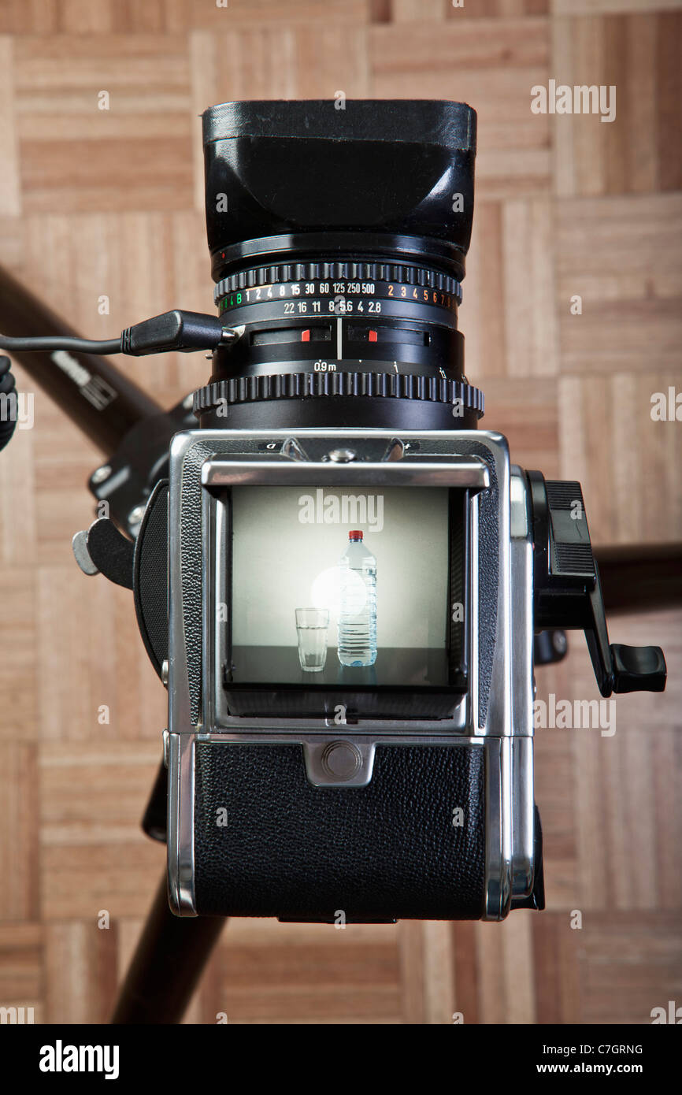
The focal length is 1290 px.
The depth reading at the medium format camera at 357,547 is 14.5 in.
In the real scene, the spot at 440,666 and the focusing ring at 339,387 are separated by 3.5 in, point to point.
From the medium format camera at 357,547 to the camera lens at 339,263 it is 3.6 in.
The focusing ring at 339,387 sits 15.3 in from the camera.
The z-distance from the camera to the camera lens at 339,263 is 15.5 in.
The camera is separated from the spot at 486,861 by 14.6 in.
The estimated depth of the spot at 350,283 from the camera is 15.5 in.
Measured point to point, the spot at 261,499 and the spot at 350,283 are 2.9 in apart.
